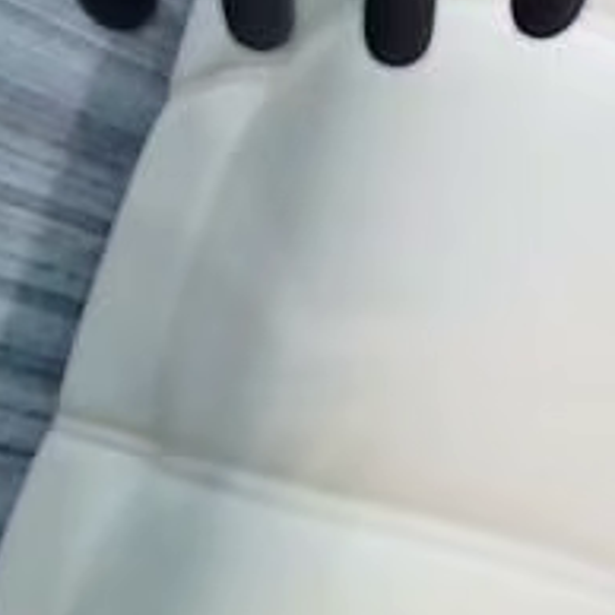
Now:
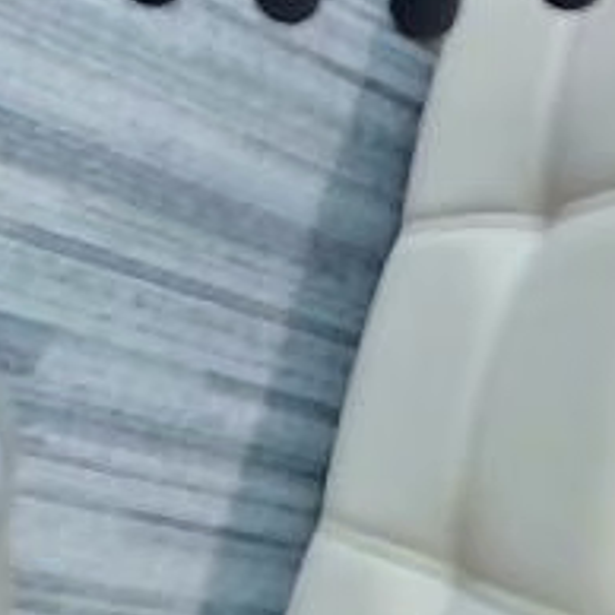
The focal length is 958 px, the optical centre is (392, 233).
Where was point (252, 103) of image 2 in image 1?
out of view
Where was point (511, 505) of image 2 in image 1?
[185, 358]
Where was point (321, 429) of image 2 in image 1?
[86, 330]
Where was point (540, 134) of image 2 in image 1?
out of view
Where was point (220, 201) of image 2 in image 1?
out of view
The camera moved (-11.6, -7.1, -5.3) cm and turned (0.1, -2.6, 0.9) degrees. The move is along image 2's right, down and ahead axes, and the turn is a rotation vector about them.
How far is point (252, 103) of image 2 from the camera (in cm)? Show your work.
Same point in image 1: out of view, so can't triangulate
Depth ~ 65.6 cm
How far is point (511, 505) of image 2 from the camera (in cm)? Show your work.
Same point in image 1: (185, 358)
Lens distortion: small
Corrected for the turn = (185, 358) rotated by (-0.1, 2.6, -0.9) degrees = (232, 361)
Parallax in x = 232 - 511 = -279 px
Pixels from centre = 232 - 392 = -160 px
Depth = (focal length * move right - pixels from centre * move ahead) / parallax = (958 * (-11.6) - (-160) * (-5.3)) / (-279) = (-11112.8 - 848) / (-279) = -11960.8 / (-279) = 42.9 cm
